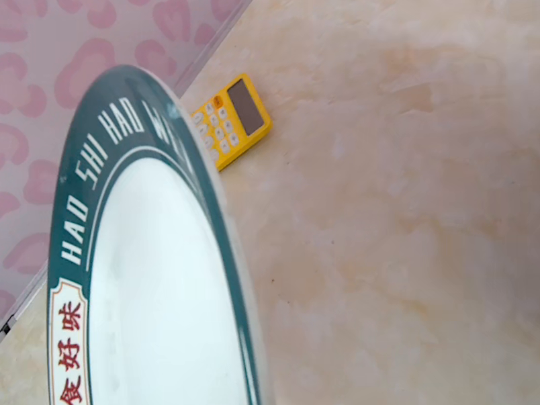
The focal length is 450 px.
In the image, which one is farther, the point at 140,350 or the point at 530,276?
the point at 530,276

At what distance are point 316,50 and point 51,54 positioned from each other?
29.4 centimetres

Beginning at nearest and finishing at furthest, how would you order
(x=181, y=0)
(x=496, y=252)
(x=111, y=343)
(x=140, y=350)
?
1. (x=140, y=350)
2. (x=111, y=343)
3. (x=496, y=252)
4. (x=181, y=0)

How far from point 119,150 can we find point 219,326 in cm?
8.2

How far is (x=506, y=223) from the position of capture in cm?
31.3

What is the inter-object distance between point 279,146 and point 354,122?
0.07m

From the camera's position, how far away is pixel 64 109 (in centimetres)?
53.0

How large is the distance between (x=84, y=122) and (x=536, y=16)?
0.37 m

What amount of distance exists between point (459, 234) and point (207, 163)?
10.65 inches

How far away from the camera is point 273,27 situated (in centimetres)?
51.7

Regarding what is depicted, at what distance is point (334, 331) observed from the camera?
334mm

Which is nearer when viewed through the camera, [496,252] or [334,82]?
[496,252]

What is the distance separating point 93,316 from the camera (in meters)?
0.21

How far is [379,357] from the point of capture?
313 millimetres

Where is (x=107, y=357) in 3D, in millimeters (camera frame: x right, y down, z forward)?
(-74, 66, 206)

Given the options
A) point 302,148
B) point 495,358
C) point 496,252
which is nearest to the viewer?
point 495,358

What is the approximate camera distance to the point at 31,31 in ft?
1.56

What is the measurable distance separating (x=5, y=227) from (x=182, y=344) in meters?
0.48

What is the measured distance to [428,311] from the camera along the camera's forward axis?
1.021 ft

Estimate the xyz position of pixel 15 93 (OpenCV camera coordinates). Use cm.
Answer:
(-27.9, -11.2, 48.9)

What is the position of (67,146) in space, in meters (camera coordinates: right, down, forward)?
(-0.091, -0.024, 0.201)

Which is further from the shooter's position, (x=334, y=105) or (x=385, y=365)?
(x=334, y=105)

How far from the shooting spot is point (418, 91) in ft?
1.28
